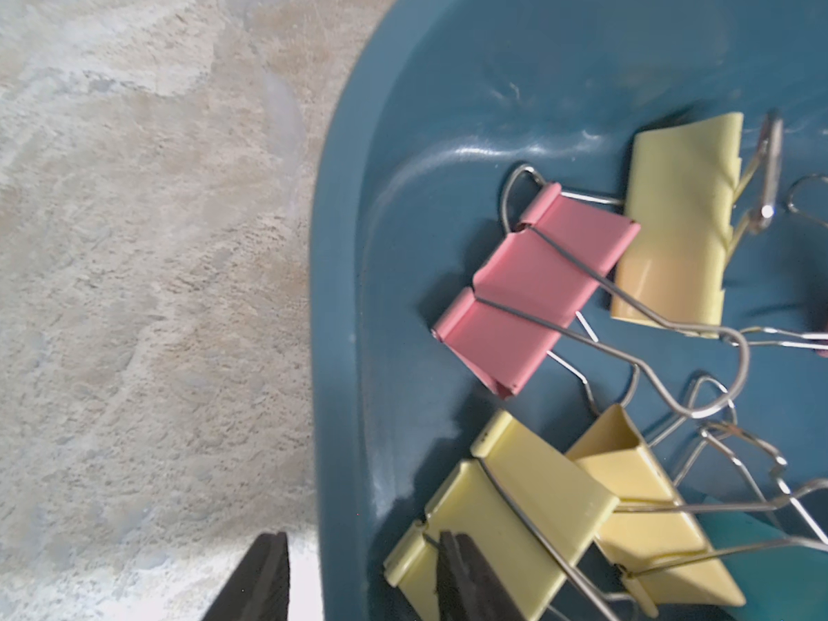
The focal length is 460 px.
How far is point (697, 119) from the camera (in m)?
0.129
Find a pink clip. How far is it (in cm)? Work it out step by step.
Pixel: (529, 277)
Opposite edges: (469, 367), (595, 206)
Apparent size = √((595 - 469)² + (367 - 206)²) = 204 px
Physical size ≈ 5.1 cm
Depth = focal length × physical size / apparent size = 460 × 5.1 / 204 = 11.5 cm
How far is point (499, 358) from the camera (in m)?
0.117
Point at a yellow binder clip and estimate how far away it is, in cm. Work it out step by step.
Pixel: (685, 182)
Opposite edges: (684, 321), (711, 118)
Apparent size = √((711 - 684)² + (321 - 118)²) = 205 px
Physical size ≈ 5.0 cm
Depth = focal length × physical size / apparent size = 460 × 5.0 / 205 = 11.2 cm
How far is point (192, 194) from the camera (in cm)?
11.3
